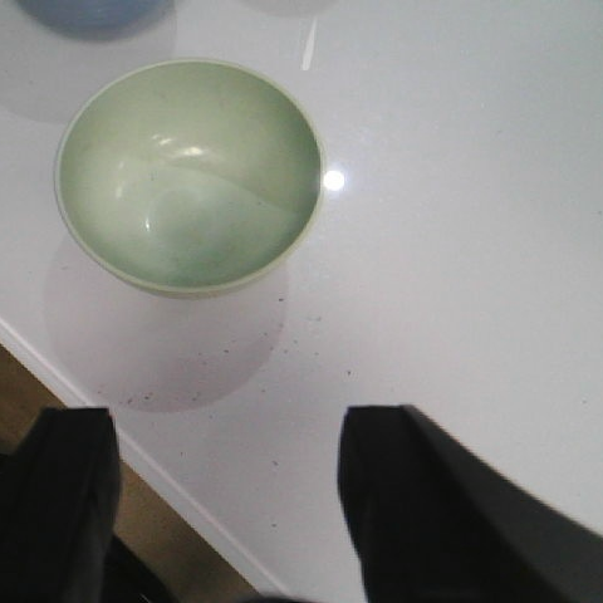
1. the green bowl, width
12.9 cm
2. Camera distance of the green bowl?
35.7 cm
